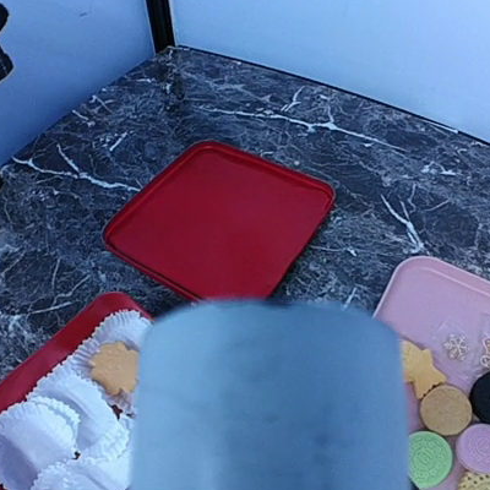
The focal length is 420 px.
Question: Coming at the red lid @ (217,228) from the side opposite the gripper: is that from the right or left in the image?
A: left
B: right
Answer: A: left

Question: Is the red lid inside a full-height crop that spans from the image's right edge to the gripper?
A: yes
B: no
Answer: B: no

